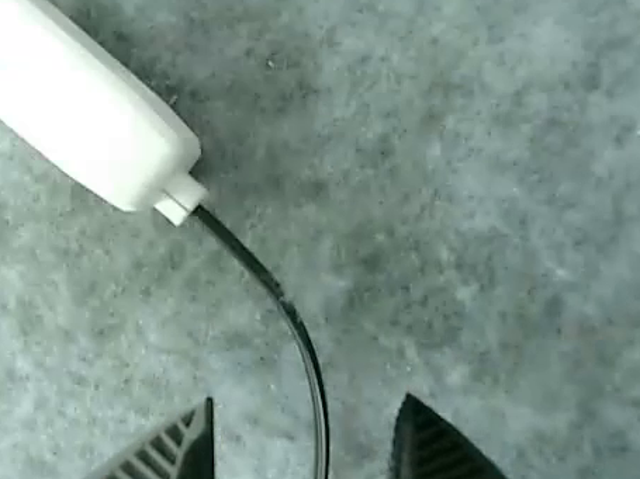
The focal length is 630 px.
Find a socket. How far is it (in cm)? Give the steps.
Position in the image: (64, 94)
Edges: (37, 150), (114, 58)
Size in pixels = sqrt((114 - 37)**2 + (150 - 58)**2) = 120 px
Physical size ~ 2.5 cm
Distance from the camera = focal length * physical size / size in pixels = 630 * 2.5 / 120 = 13.1 cm
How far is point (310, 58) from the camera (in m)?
0.140
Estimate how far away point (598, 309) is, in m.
0.140
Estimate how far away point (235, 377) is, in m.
0.158
